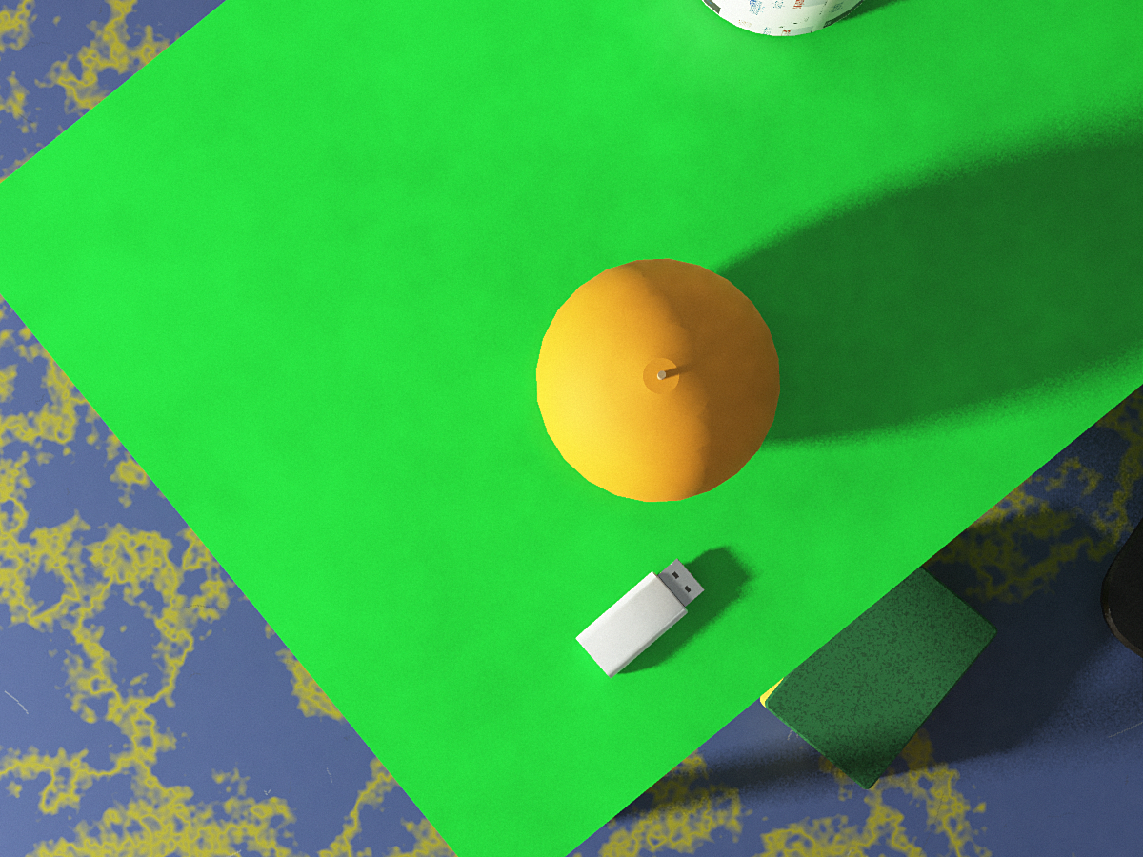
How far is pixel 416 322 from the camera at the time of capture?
41.30 inches

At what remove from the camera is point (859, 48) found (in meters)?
1.051

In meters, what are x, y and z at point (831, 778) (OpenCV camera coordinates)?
(0.113, 0.152, 1.345)

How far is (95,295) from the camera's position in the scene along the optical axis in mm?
1049

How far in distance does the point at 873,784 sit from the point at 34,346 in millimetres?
409

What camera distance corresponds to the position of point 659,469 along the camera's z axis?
985 millimetres

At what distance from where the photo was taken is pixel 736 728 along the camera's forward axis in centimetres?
134.6

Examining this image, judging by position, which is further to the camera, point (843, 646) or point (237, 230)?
point (843, 646)

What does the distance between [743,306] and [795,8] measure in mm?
97

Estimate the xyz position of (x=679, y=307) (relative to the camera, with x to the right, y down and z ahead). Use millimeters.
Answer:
(34, -39, 981)

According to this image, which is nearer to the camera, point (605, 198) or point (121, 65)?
point (605, 198)

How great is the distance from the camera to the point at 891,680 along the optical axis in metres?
1.309

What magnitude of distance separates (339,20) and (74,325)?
137mm

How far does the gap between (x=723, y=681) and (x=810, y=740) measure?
271mm

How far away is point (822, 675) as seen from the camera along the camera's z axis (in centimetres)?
130.9

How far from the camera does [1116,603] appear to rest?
1337mm

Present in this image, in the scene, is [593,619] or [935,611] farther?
[935,611]
